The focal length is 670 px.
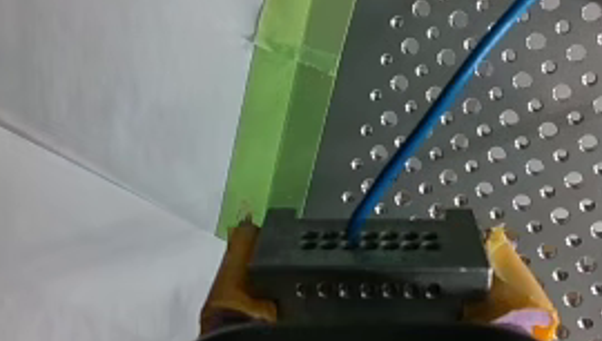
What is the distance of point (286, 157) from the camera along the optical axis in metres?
0.384

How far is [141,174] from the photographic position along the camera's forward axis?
425 millimetres

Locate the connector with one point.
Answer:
[375, 250]

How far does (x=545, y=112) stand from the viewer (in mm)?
326

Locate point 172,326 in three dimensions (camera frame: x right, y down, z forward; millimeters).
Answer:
(-82, 100, 443)

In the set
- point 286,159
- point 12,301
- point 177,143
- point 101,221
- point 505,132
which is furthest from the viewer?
point 12,301

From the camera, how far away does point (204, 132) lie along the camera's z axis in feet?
1.315

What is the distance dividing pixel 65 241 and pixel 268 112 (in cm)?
17.9

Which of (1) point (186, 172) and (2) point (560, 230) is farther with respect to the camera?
(1) point (186, 172)

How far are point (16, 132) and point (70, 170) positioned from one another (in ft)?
0.156

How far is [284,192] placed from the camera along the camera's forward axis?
1.277 feet

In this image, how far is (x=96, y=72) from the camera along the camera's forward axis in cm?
42.2

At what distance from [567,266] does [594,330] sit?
0.123ft

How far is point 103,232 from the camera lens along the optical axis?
0.448 metres

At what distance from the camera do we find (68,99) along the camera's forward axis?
1.427 feet

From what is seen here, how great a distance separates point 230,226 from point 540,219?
0.588 feet

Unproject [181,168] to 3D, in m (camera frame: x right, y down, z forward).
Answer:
(-0.071, -0.001, 0.412)

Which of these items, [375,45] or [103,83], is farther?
[103,83]
